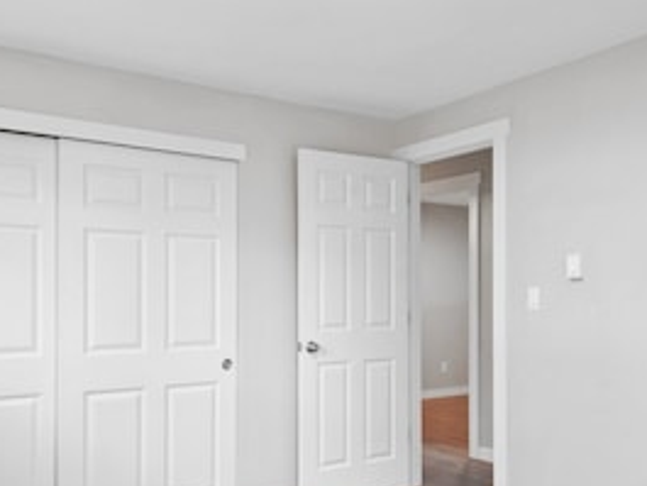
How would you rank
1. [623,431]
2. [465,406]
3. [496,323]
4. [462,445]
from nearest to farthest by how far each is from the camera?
1. [623,431]
2. [496,323]
3. [462,445]
4. [465,406]

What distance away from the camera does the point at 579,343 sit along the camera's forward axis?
334cm

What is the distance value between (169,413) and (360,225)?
5.13ft

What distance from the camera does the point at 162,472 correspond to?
11.9 feet

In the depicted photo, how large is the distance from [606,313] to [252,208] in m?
1.99

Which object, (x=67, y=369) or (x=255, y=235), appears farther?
(x=255, y=235)

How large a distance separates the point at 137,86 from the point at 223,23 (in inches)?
33.3

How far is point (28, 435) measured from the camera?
331 cm

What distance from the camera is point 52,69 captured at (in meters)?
3.52

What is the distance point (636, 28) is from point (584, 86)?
399 mm

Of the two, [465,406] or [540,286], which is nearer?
[540,286]

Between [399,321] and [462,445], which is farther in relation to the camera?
[462,445]

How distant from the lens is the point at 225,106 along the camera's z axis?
401 centimetres

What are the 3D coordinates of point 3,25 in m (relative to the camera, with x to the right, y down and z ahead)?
(-1.36, -0.92, 3.16)

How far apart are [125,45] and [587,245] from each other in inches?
93.2

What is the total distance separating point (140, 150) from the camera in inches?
146

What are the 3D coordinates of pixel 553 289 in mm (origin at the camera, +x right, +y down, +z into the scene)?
(1171, 243, 3497)

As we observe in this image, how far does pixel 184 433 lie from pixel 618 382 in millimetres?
2216

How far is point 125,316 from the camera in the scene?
360 centimetres

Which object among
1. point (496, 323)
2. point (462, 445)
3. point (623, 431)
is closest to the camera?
point (623, 431)

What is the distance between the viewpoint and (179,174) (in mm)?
3806

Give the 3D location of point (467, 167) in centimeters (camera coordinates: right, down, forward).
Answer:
(113, -57, 544)

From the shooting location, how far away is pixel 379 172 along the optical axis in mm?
4388
